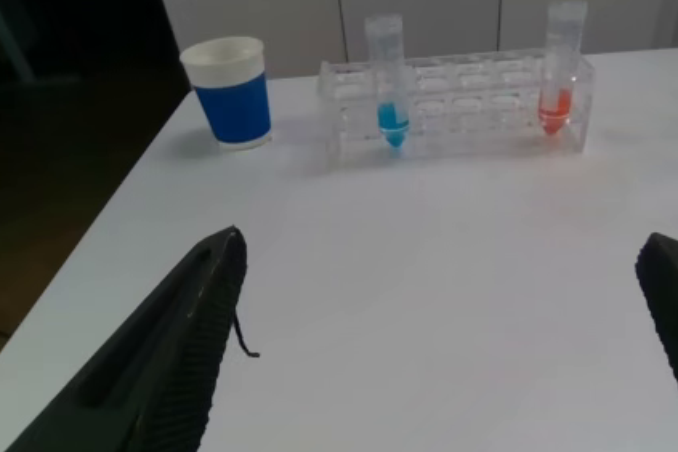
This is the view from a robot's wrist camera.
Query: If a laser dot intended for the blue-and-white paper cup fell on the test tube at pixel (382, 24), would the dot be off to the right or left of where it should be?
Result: right
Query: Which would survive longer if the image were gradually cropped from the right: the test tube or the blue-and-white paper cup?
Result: the blue-and-white paper cup
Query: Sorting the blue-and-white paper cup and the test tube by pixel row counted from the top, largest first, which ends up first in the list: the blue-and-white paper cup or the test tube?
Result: the blue-and-white paper cup
